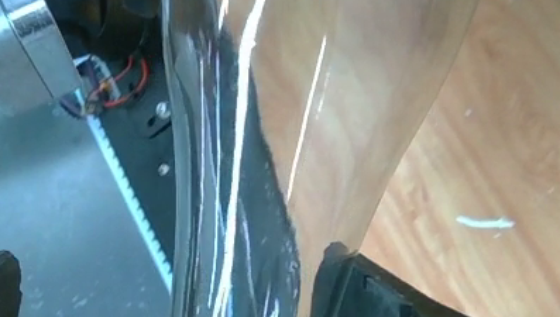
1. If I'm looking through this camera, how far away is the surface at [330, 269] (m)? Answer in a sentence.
The distance between the lens and the surface at [330, 269] is 0.138 metres.
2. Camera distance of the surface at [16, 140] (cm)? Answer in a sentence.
Along the camera's viewing axis, the surface at [16, 140] is 59.8 centimetres out.
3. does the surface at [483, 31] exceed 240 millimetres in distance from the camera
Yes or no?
yes
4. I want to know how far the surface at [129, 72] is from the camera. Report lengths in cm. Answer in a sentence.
The surface at [129, 72] appears at a camera distance of 53.4 centimetres.
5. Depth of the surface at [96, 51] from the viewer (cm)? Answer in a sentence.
The surface at [96, 51] lies at roughly 49.8 centimetres from the camera.
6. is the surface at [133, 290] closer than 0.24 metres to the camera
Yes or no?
no
